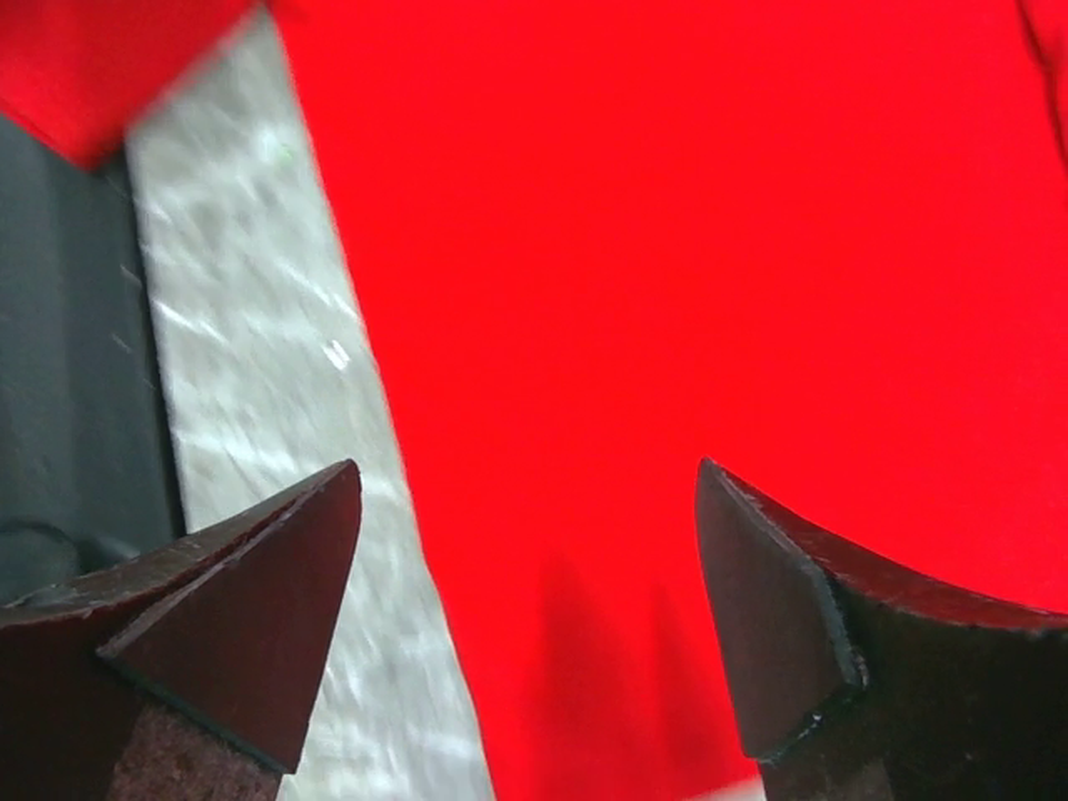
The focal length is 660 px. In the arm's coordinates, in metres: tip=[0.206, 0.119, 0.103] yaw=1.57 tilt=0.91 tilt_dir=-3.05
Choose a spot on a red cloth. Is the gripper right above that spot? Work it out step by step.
Red cloth: pixel (654, 237)
Where the gripper would land: (564, 454)
Gap right in the picture ≈ 0.033 m
Gap up in the picture ≈ 0.078 m
Picture right, in the arm's axes = (cos(yaw), sin(yaw)) = (cos(1.57), sin(1.57)) = (0.001, 1.000)
Picture up, in the arm's axes = (-sin(yaw), cos(yaw)) = (-1.000, 0.001)
Move = gap right · picture right + gap up · picture up = 0.033 · (0.001, 1.000) + 0.078 · (-1.000, 0.001) = (-0.078, 0.033) m
Target = tip + move = (0.206, 0.119) + (-0.078, 0.033) = (0.128, 0.152) m
Length of the move = √((-0.078)² + 0.033²) = 0.085 m
Lined up (within 0.02 m)? 0.085 ≥ 0.02, so no
